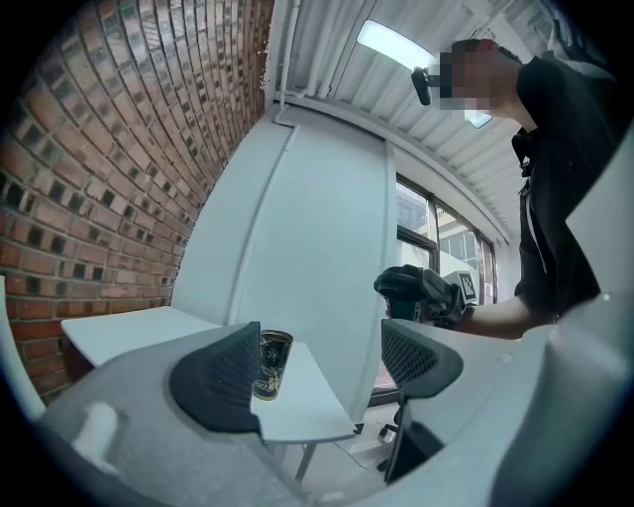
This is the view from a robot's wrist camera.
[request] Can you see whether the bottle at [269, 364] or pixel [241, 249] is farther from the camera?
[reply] pixel [241, 249]
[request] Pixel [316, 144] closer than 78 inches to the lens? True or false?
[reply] true
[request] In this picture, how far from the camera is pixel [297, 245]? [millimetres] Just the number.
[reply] 889
